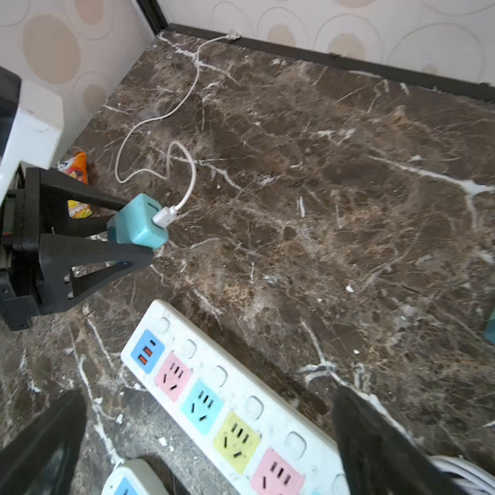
To aim the arm at the teal adapter seen at column 133, row 227, jog it 56 millimetres left and 2 millimetres up.
Measured from the fingertips in the gripper frame, the multicoloured power strip seen at column 267, row 449 lies 53 millimetres right, 168 millimetres down and 77 millimetres forward.
The forward distance from the fingertips along the gripper's axis to the teal adapter seen at column 133, row 227 is 136 millimetres.
